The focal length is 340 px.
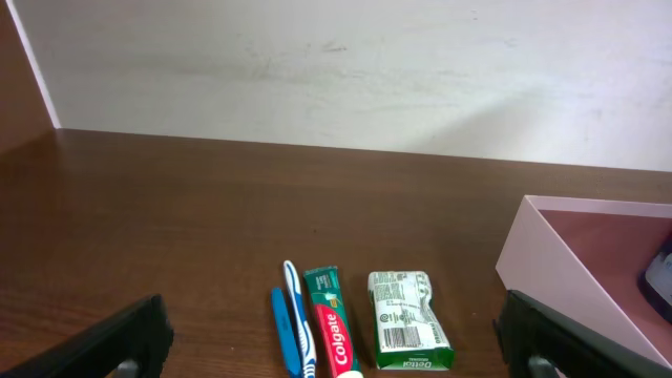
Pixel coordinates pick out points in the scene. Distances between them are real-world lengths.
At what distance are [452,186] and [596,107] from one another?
0.971ft

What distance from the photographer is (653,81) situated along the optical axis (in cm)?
54.3

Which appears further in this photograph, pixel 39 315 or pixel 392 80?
pixel 392 80

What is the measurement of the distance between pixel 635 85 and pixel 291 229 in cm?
59.8

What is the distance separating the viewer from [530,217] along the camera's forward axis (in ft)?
1.01

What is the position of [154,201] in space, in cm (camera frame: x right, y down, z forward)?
(-24.1, 1.4, 44.7)

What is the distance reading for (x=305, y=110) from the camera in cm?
60.6

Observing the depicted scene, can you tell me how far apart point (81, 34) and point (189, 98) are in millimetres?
198

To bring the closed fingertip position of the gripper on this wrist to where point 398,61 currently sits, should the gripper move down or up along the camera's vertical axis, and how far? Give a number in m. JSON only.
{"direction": "up", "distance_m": 0.243}

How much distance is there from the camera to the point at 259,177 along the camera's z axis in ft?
1.71

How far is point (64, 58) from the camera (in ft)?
1.94

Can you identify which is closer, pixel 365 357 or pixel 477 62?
pixel 365 357

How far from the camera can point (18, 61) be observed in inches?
22.78

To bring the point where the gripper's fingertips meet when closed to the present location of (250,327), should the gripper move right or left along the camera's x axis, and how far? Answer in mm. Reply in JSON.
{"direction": "left", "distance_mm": 73}

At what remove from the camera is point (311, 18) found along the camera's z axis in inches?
20.95

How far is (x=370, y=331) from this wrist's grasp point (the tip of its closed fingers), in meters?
0.22

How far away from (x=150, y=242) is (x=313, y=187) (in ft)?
0.73

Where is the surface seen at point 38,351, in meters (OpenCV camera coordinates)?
(-0.230, 0.124, 0.260)

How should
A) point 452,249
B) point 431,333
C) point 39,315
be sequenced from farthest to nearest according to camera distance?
point 452,249 > point 39,315 > point 431,333

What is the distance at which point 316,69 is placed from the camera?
569 millimetres

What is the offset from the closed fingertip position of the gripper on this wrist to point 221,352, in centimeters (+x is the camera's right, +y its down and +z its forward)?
(-9.1, 9.4, 17.1)

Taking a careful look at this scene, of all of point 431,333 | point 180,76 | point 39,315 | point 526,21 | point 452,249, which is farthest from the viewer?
point 180,76

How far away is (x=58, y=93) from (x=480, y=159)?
0.79 m

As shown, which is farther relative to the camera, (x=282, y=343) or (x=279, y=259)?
(x=279, y=259)

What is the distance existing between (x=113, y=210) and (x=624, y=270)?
59.2 cm

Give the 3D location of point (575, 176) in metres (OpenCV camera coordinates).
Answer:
(0.407, -0.023, 0.577)

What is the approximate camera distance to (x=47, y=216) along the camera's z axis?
0.41 metres
